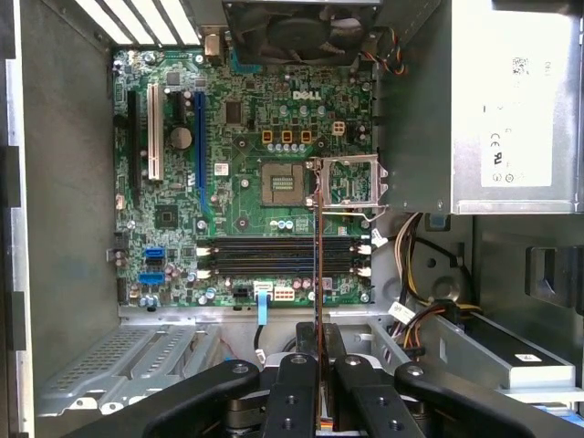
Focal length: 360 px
- Range to the point at [335, 373]? Answer in m.
- Around 0.115m.
- Which of these two is further from the camera: the point at [172, 95], the point at [448, 190]?
- That would be the point at [172, 95].
- How far is the point at [475, 290] from where the picture was taken? Answer in m.
- 0.360m.
- please estimate depth for the point at [112, 346]
Answer in m.
- Maybe 0.300m.
- Need to know the nearer one: the point at [461, 92] or the point at [390, 235].
- The point at [461, 92], it seems.
